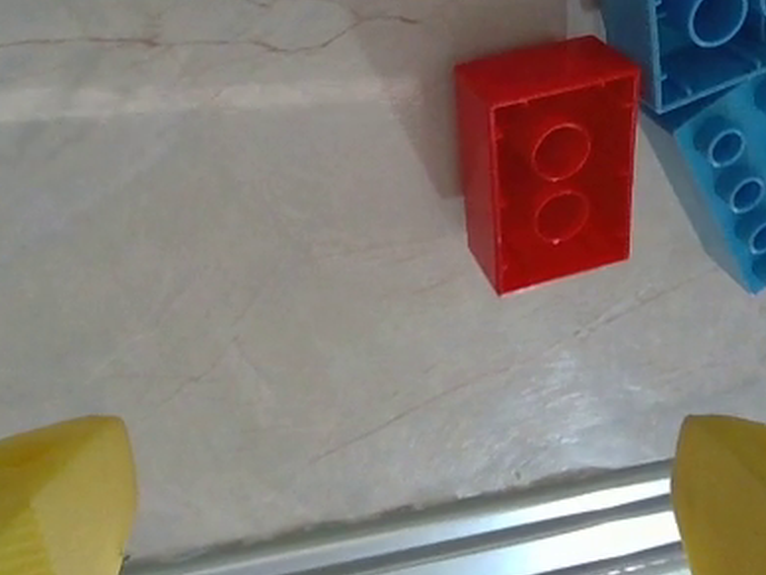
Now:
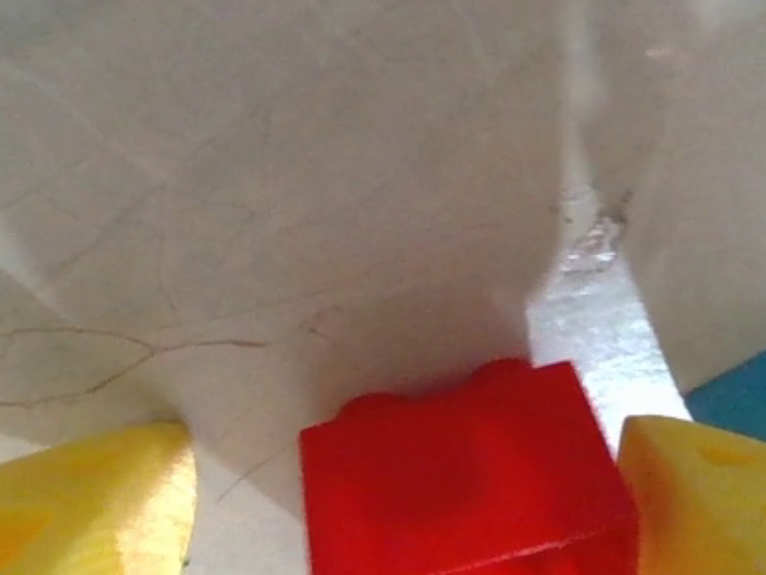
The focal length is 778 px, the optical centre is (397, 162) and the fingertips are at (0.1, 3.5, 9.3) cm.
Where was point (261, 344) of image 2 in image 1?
[414, 21]
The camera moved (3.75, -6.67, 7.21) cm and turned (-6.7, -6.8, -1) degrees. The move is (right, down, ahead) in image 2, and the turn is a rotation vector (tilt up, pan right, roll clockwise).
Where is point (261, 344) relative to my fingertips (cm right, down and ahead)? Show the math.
In image 1: (414, 21)
Lens distortion: small
Corrected for the turn = (414, 21) rotated by (6.7, 6.8, 1) degrees = (512, -76)
Shift in y = -76 - 344 = -420 px
Pixels from centre = -76 - 162 = -238 px
Depth = (focal length * move down - pixels from centre * move ahead) / shift = (778 * (-6.67) - (-238) * 7.21) / (-420) = (-5189.26 - (-1715.98)) / (-420) = -3473.28 / (-420) = 8.3 cm
Right of the camera = (x - centre x) * depth / focal length = (261 - 397) * 8.3 / 778 = -1.5 cm
Down from the camera = (y - centre y) * depth / focal length = (344 - 162) * 8.3 / 778 = 1.9 cm
From the fingertips = (right, down, depth) - fingertips = (-1.5, 1.9, 8.3) - (0.1, 3.5, 9.3) = (-1.6, -1.6, -1.0) cm
Between the fingers? no
